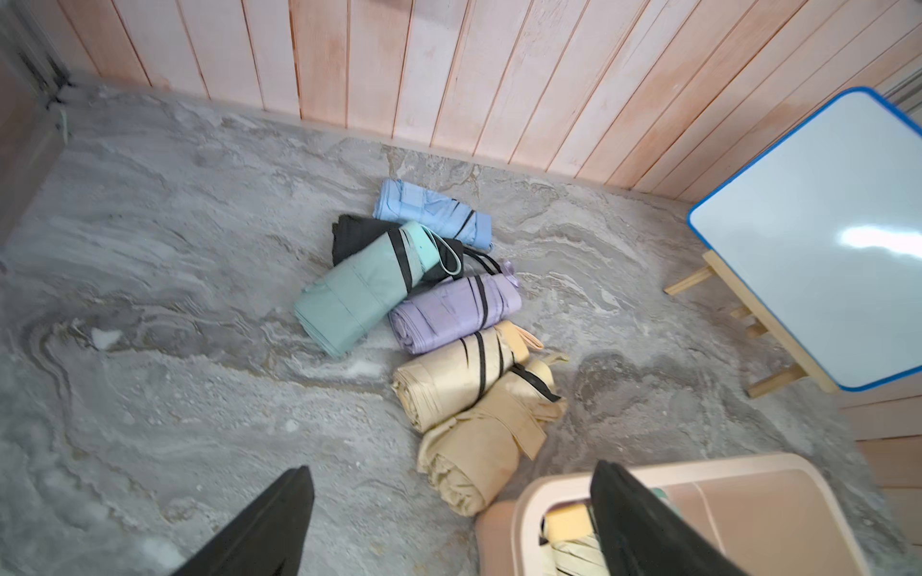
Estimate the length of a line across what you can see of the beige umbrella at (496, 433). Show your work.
True span ≈ 15.2 cm
Opposite edges: (435, 488), (553, 383)
Span in pixels = √((553 - 435)² + (488 - 383)²) = 158 px
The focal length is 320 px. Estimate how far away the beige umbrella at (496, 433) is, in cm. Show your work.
Depth = focal length × true span / span in pixels = 320 × 15.2 / 158 = 30.8 cm
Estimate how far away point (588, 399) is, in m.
0.399
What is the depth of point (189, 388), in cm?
28.8
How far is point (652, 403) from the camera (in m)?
0.424
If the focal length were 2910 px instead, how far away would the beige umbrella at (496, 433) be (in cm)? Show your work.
Depth = focal length × true span / span in pixels = 2910 × 15.2 / 158 = 279.9 cm
